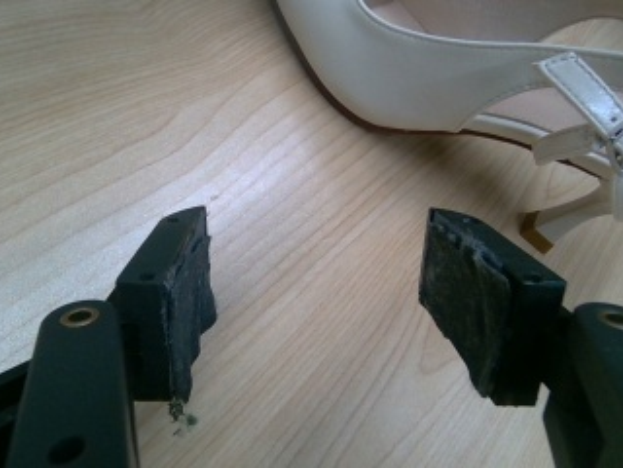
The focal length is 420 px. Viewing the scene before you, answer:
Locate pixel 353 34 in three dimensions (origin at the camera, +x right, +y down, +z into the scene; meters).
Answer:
(0.016, -0.078, 0.166)

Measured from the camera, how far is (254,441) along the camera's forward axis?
12.2 centimetres

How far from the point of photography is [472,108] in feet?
0.512

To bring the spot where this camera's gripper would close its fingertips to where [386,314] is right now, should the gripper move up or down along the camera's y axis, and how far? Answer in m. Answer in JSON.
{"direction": "down", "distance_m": 0.028}

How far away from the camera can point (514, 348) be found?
0.077 meters

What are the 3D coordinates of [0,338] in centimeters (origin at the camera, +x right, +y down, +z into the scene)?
(-8.3, 2.8, 10.5)

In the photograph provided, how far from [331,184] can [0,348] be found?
0.403 ft

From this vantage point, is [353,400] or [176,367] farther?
[353,400]

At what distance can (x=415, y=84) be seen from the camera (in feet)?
0.529

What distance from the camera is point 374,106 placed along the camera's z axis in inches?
6.91

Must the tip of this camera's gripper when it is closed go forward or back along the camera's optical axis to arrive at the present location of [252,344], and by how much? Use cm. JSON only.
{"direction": "forward", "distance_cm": 2.1}

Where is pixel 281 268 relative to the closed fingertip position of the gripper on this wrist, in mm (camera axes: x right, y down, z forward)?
(-11, 10, 36)

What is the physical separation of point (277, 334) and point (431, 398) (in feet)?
0.199

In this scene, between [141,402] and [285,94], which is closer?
[141,402]

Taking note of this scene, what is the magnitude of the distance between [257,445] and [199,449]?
17 mm

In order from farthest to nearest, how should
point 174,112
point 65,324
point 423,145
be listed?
point 423,145 > point 174,112 > point 65,324

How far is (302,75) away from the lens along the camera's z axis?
0.189 metres

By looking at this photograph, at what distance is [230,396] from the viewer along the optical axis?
124 millimetres

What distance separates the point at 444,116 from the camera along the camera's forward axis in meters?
0.163

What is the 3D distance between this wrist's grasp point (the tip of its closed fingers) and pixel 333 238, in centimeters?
5.0

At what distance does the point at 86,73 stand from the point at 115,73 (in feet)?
0.033

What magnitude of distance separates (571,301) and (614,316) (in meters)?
0.149

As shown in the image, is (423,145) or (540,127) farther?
(423,145)

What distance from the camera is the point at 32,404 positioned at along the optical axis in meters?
0.049

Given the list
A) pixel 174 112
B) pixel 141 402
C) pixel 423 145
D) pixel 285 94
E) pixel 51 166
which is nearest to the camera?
pixel 141 402

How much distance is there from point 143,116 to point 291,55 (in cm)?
7.7

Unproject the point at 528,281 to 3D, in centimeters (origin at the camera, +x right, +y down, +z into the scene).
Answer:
(3.6, 0.8, 7.3)
